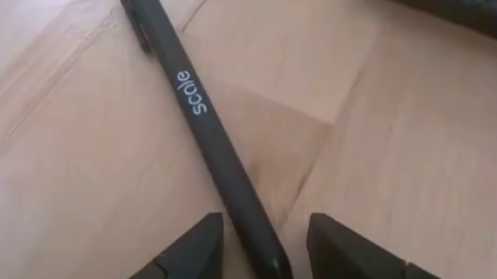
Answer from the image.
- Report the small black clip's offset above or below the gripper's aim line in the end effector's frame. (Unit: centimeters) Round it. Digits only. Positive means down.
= -6
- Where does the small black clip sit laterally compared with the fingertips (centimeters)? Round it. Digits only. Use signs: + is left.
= 4
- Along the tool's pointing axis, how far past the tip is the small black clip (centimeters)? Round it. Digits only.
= 4
